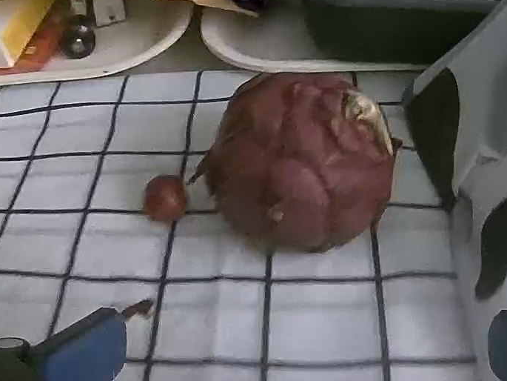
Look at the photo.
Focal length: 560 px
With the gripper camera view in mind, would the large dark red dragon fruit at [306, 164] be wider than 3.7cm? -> Yes.
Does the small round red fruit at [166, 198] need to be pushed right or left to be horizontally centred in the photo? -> right
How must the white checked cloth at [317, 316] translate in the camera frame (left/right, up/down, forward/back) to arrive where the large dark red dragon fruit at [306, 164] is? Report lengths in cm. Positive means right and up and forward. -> (-0.4, 6.1, -1.9)
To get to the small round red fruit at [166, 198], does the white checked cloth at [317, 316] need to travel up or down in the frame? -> up
